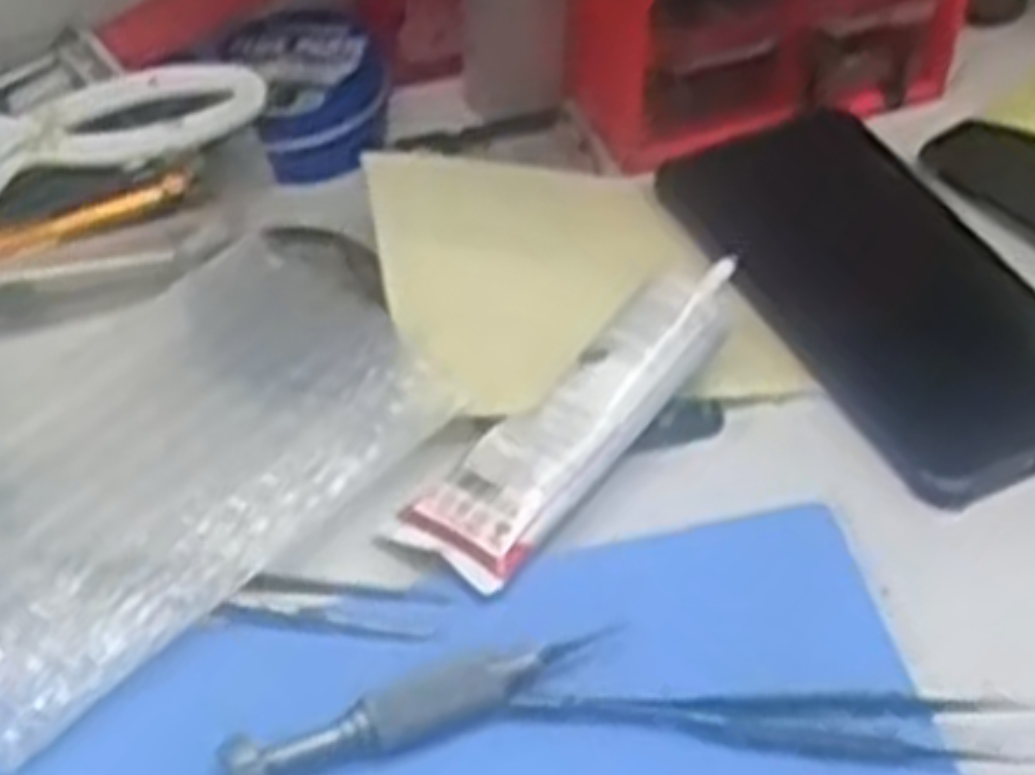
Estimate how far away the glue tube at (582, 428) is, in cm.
52.3
